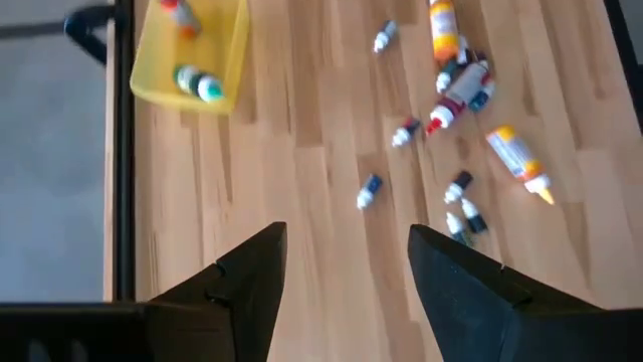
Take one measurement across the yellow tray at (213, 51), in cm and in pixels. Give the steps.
Actual size ≈ 13.7 cm
Edges: (139, 42), (243, 59)
Size in the image = √((243 − 139)² + (59 − 42)²) = 105 px
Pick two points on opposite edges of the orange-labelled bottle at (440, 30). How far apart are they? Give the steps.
Actual size ≈ 3.4 cm
Edges: (432, 32), (457, 29)
Size in the image = √((457 − 432)² + (32 − 29)²) = 25 px
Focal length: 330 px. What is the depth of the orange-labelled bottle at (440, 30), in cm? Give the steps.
Depth = focal length × actual size / size in the image = 330 × 3.4 / 25 = 44.9 cm
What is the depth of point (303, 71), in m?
0.491
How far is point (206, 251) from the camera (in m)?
0.446
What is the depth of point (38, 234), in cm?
130.1
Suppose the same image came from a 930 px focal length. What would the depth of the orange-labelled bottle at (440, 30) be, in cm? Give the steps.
Depth = focal length × actual size / size in the image = 930 × 3.4 / 25 = 126.5 cm
